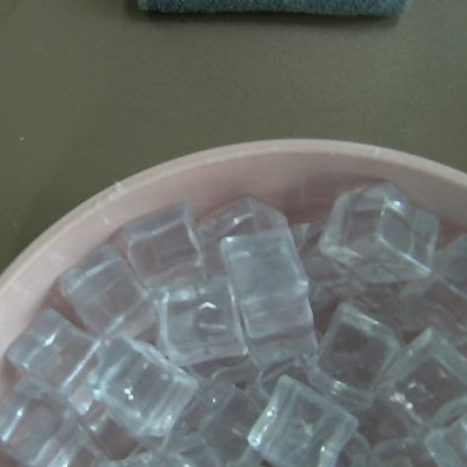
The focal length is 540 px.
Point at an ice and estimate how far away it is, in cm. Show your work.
Location: (378, 233)
Endpoints: (334, 204), (431, 264)
Apparent size = sqrt((431 - 334)^2 + (264 - 204)^2) = 114 px
Physical size: about 3.1 cm
Depth = focal length * physical size / apparent size = 540 * 3.1 / 114 = 14.7 cm
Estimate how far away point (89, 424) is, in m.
0.169
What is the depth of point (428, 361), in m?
0.160
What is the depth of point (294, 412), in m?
0.167
